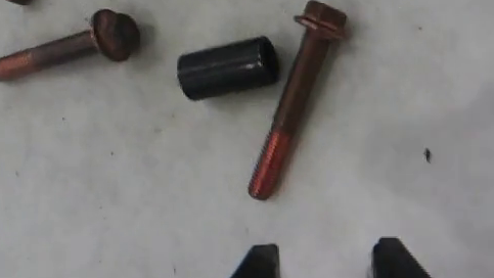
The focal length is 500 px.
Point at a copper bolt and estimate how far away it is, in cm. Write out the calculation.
Position in the image: (323, 21)
Opposite edges: (274, 191), (325, 5)
Apparent size = √((325 - 274)² + (191 - 5)²) = 193 px
Real size ≈ 7.0 cm
Distance from the camera = focal length × real size / apparent size = 500 × 7.0 / 193 = 18.1 cm
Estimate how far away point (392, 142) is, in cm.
17.8
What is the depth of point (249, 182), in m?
0.188
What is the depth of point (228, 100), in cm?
19.2
